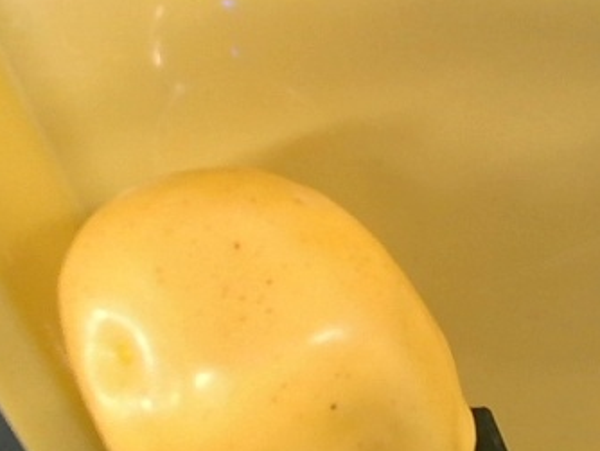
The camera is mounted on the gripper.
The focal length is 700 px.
- What distance separates point (322,38) from the camera? Tell me briefly.
- 6.3 inches or so.
- How far does the tray floor at pixel (552,40) lie from the point of view of this shot? Answer in a sentence.
- I'd estimate 6.4 inches.
- Tell me the distance from the viewpoint to the potato at pixel (255,381). Tell me briefly.
- Maybe 4.2 inches.
